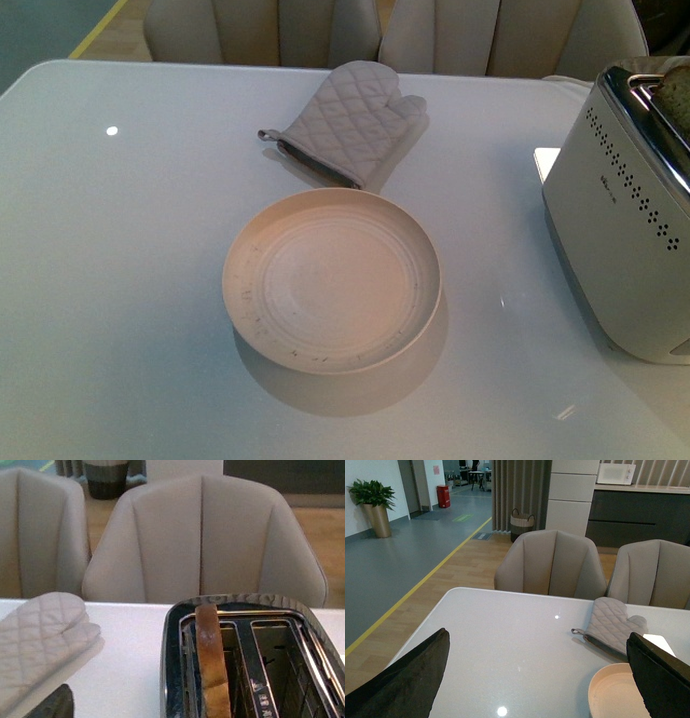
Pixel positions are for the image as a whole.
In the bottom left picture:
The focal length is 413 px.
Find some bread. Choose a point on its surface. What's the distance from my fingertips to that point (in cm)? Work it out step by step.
Where the fingertips would meet: at (212, 701), depth: about 10.0 cm
Bread: at (212, 672), depth: about 31.4 cm
Forward = object depth - fingertip depth = 31.4 - 10.0 = 21.4 cm
Right of the fingertips: about 1.7 cm
Down from the fingertips: about 2.5 cm
Distance = sqrt(forward^2 + right^2 + down^2) = sqrt(21.4^2 + 1.7^2 + 2.5^2) = 21.6 cm
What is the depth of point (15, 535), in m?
0.99
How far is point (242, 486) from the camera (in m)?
0.90
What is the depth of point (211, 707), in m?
0.30
